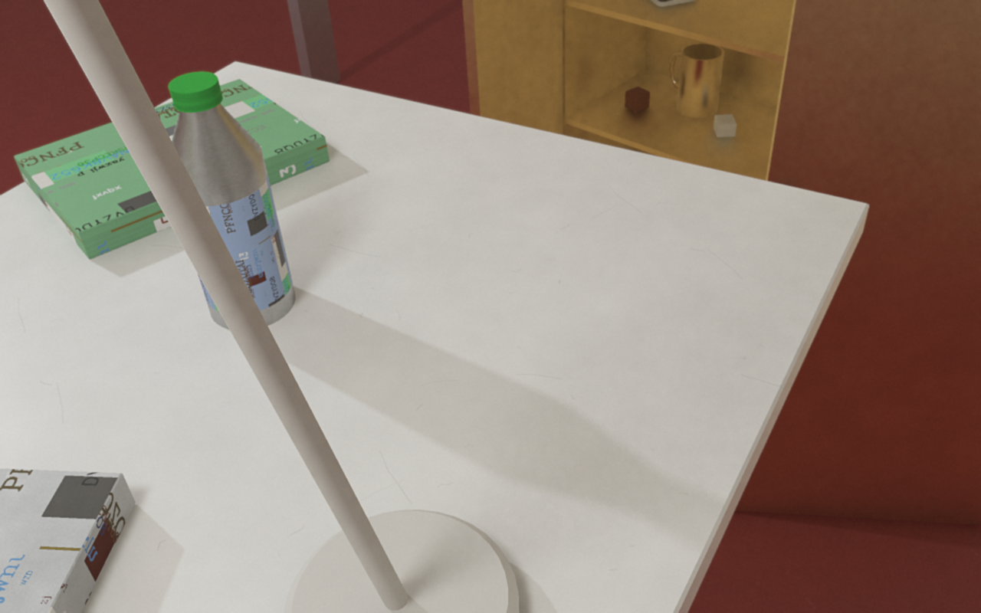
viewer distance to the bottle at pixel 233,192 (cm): 59
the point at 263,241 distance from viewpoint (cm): 62
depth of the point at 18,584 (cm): 46
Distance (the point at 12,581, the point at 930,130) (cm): 104
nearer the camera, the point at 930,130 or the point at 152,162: point at 152,162
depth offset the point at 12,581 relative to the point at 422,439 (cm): -10
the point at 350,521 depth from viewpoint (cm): 40
